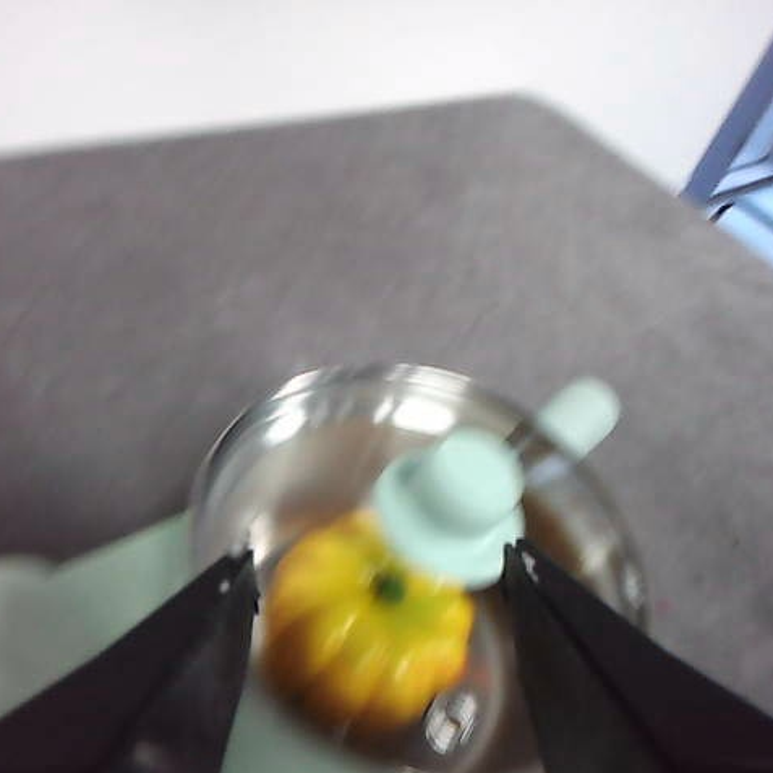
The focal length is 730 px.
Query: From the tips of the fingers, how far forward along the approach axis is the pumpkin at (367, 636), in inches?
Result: 4.3
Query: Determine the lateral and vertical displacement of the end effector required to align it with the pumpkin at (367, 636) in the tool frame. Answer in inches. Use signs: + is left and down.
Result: (0.2, 4.0)
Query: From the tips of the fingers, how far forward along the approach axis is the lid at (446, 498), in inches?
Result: 3.5
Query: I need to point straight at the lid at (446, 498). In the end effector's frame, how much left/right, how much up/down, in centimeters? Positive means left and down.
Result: (-1.8, 3.6)
